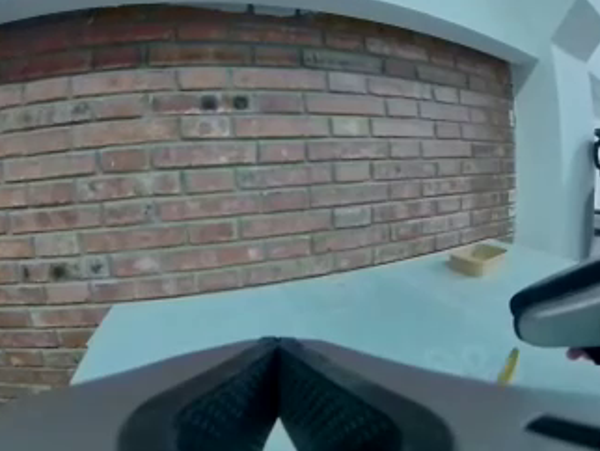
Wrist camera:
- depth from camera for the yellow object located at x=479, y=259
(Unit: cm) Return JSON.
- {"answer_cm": 60.4}
